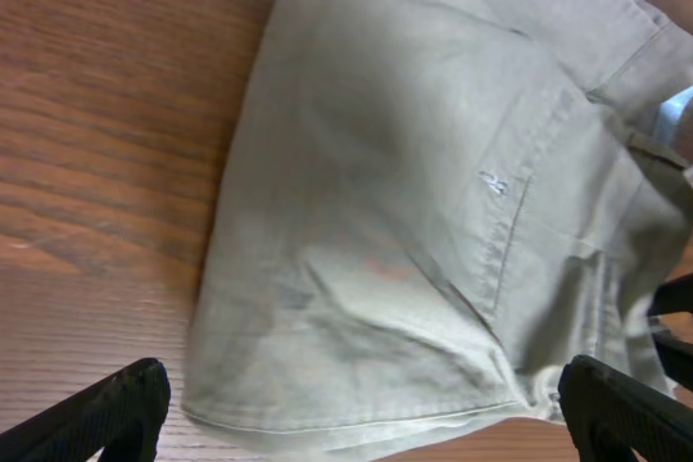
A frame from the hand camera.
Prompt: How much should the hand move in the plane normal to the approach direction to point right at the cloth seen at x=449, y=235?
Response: right 48mm; down 35mm

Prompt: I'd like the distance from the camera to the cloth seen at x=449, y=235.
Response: approx. 239mm

